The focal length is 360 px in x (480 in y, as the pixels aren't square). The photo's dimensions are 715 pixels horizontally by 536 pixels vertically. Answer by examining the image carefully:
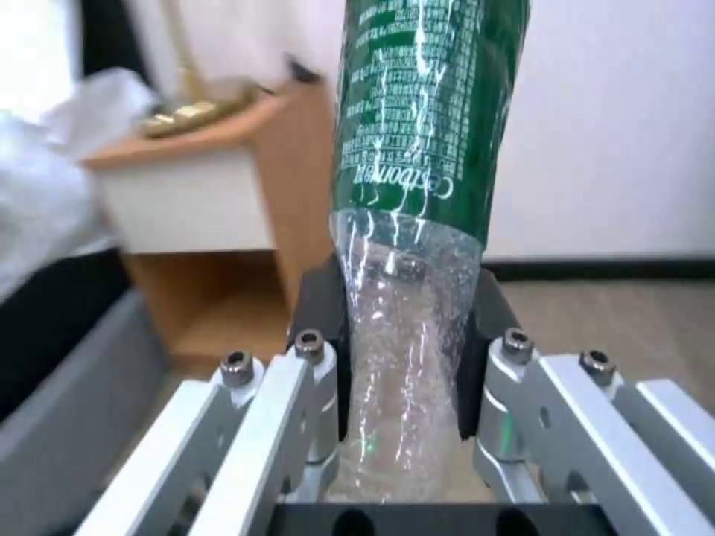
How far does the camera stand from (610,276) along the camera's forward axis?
81.1 centimetres

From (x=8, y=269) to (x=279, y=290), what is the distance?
52.5 cm

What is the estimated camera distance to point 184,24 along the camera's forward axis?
89.2 cm

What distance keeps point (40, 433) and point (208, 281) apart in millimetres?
437

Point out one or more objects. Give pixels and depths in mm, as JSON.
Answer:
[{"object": "bottle", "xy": [424, 112], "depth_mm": 95}]

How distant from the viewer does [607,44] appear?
653mm

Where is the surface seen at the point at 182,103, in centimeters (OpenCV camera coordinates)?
(-33.7, -23.7, 69.3)

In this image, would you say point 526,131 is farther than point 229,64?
No

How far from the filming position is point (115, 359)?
0.77 metres

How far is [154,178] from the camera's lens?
0.65 meters

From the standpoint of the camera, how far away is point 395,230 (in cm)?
9.7

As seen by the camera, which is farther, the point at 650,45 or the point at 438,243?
the point at 650,45

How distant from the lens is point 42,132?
2.295 feet

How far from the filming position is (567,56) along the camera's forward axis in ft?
2.23

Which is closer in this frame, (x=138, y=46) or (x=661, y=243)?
(x=661, y=243)

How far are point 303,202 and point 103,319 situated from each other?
482mm

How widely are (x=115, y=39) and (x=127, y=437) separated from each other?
2.346ft

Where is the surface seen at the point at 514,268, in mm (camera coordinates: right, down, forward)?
(375, 0, 872)
